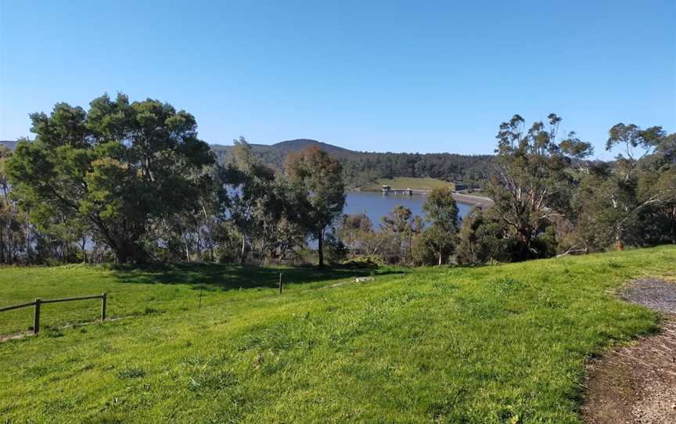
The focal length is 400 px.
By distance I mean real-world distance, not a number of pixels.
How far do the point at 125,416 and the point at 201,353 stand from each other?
2038 mm

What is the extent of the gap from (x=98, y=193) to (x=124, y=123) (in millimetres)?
5710

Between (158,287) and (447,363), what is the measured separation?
20013mm

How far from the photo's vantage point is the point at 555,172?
34719mm

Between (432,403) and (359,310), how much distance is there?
13.6 feet

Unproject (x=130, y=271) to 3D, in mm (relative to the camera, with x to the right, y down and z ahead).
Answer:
(-13567, 3909, 26016)

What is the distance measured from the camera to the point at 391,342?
654cm

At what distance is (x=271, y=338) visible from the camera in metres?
7.41

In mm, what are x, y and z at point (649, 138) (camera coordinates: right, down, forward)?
(28129, -6670, 35938)

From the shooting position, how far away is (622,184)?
34.8m

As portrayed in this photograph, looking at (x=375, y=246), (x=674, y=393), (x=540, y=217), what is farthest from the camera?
(x=375, y=246)

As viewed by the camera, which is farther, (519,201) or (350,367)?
(519,201)

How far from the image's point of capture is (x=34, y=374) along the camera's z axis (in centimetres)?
771

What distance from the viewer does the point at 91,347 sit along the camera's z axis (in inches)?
377

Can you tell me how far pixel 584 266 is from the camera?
40.3ft

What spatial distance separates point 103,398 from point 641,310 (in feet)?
31.0

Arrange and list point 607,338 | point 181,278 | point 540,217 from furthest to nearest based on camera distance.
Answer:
point 540,217 → point 181,278 → point 607,338

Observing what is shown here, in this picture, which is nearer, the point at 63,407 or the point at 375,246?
the point at 63,407

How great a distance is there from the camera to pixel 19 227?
145ft

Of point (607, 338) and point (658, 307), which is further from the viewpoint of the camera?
point (658, 307)

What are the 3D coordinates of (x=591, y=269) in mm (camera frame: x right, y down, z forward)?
(7509, 1701, 11781)

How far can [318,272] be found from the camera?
93.9 ft

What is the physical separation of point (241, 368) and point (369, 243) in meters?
50.0
